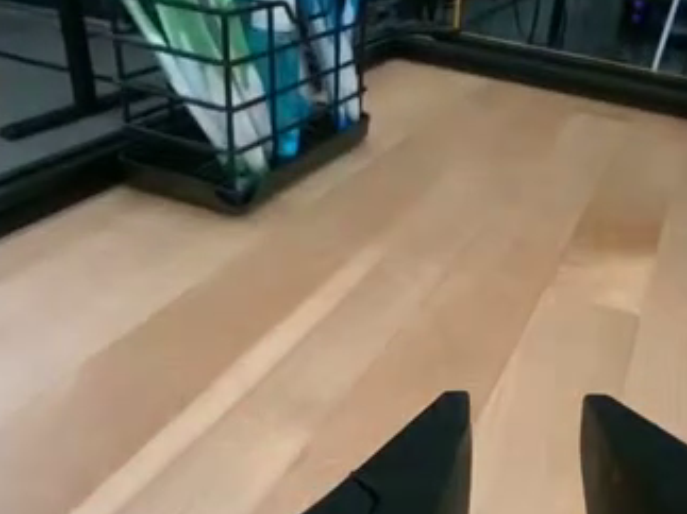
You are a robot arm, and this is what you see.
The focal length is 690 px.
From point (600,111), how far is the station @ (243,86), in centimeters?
35.7 cm
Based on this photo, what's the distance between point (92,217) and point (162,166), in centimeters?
4.6 cm
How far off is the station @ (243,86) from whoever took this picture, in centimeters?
36.8 cm
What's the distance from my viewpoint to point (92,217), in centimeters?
37.0 cm
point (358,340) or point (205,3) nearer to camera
Point (358,340)
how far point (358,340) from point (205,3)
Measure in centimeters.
17.6 cm
